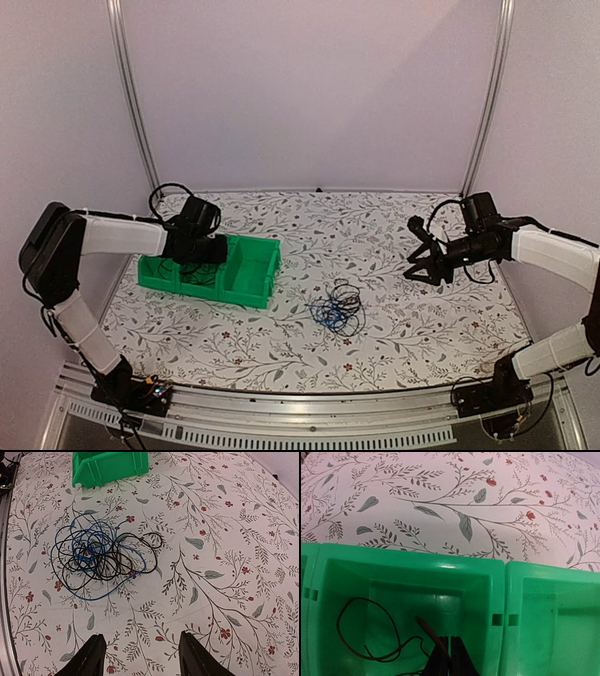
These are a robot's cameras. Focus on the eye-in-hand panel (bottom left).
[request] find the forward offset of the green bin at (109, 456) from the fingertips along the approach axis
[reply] 278 mm
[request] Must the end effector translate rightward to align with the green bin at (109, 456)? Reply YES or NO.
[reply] NO
